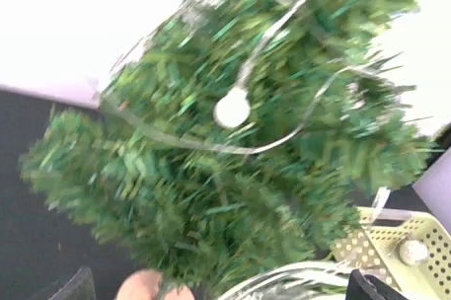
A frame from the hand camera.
Operator: Trimming the image from the top edge downward, which of the white bulb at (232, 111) or the tree stays visible longer?
Robot: The tree.
Operator: Looking from the bottom of the picture upward, is the white bulb seen earlier than the tree?
Robot: No.
